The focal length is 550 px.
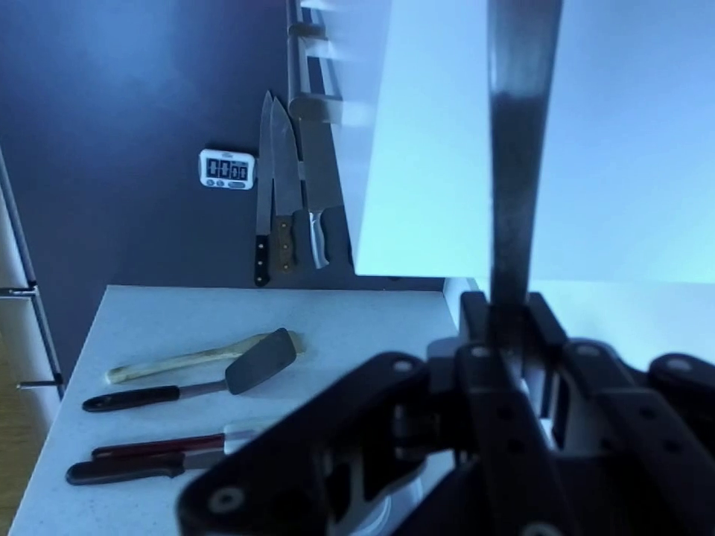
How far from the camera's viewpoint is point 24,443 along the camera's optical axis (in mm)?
1863

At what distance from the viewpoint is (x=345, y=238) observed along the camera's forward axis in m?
1.023

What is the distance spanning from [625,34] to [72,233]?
1.003 meters

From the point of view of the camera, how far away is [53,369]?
48.23 inches

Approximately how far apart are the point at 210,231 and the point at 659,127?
856 millimetres

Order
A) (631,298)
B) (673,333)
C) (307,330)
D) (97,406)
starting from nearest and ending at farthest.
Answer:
(673,333)
(631,298)
(97,406)
(307,330)

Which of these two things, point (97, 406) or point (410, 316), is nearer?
point (97, 406)

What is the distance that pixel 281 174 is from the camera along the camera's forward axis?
3.107ft

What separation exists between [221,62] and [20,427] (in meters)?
1.638

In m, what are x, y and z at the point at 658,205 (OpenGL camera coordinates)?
(0.163, 0.034, -0.284)

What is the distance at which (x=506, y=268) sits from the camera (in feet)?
0.453

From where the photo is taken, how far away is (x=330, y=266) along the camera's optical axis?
3.479 feet

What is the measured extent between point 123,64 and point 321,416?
88.1 centimetres

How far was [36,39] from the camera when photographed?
2.724 ft

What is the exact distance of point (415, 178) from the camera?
0.837ft

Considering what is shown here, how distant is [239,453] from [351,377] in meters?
0.030

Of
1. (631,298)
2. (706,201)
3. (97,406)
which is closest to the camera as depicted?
(706,201)

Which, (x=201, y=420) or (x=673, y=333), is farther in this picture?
(x=201, y=420)

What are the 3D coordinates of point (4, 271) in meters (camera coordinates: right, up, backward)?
(-0.655, -0.006, -1.076)

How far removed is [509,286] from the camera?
14.2cm

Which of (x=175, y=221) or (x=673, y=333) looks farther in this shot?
(x=175, y=221)

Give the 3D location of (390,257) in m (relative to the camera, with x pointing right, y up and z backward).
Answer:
(0.017, 0.005, -0.283)

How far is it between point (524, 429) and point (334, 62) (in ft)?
1.357
